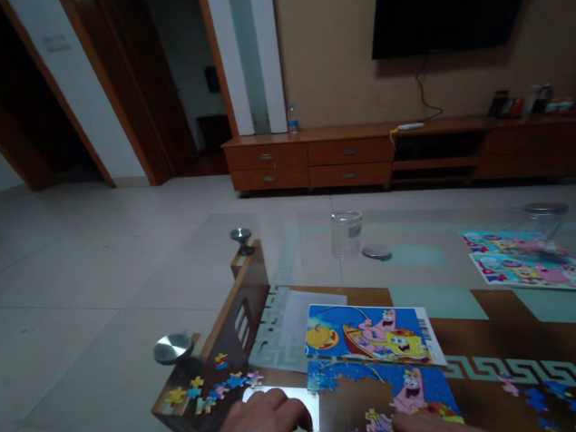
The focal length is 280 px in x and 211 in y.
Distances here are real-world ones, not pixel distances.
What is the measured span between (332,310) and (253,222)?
3.963ft

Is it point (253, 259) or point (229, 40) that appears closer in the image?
point (253, 259)

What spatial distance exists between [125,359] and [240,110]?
1810mm

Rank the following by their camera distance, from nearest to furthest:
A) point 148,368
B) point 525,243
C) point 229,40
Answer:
point 525,243 → point 148,368 → point 229,40

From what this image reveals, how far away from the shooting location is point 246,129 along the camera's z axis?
1.920 m

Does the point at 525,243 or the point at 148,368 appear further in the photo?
the point at 148,368

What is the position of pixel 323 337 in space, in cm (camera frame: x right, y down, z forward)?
(4.8, 21.4, 36.1)

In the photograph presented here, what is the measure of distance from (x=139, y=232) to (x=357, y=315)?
160.5 cm

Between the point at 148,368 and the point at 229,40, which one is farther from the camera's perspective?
the point at 229,40

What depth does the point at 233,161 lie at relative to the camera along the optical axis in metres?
1.715

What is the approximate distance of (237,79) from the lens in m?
1.766

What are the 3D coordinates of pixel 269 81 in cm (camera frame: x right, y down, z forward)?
(-10.8, -104.6, 176.3)

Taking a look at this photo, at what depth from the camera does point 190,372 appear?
15.74 inches

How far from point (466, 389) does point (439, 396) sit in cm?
41.7

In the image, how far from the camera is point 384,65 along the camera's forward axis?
1702 mm

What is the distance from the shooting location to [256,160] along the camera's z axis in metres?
1.693

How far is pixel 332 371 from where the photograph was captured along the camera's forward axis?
315 mm

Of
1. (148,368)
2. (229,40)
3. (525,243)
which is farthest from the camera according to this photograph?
(229,40)

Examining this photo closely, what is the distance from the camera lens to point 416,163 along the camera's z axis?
1.663 meters

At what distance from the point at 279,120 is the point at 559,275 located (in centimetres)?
177.4

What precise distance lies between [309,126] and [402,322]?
177.4 cm

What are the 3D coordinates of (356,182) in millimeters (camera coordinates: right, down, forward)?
(407, -260, 1727)

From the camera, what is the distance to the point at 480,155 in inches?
63.56
